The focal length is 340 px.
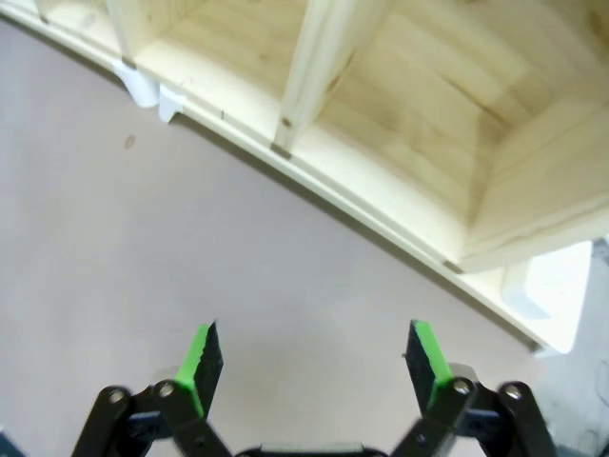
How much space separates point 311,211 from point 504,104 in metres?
0.24

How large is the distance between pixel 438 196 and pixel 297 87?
171mm

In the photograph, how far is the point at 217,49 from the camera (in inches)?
11.55

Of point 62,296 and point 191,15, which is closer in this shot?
point 62,296

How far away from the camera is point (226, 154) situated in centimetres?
34.5

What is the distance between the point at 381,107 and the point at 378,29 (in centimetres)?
8.1

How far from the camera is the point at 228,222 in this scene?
0.33m

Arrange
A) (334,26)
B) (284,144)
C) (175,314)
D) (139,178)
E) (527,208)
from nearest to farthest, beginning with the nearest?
(334,26), (527,208), (284,144), (175,314), (139,178)

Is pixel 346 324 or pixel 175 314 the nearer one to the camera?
pixel 175 314

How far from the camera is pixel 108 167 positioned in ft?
1.04

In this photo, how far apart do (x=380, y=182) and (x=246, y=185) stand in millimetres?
133

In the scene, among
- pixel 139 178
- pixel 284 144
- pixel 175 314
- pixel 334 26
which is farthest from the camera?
pixel 139 178

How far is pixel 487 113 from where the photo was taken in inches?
13.27

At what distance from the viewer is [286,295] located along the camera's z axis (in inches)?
12.78

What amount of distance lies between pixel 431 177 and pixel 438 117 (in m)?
0.07

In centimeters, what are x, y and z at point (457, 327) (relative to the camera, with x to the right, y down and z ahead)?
(17.1, 10.4, 35.2)

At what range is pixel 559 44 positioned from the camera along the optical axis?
0.695 feet

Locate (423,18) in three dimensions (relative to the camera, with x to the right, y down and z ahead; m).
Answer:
(0.117, -0.215, 0.279)

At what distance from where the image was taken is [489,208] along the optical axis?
29.1 cm

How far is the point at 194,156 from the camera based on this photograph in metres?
0.34

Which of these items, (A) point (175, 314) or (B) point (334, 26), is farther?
(A) point (175, 314)

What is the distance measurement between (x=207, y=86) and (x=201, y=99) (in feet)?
0.05

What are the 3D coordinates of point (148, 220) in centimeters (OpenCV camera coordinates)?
(-15.3, -1.5, 31.4)
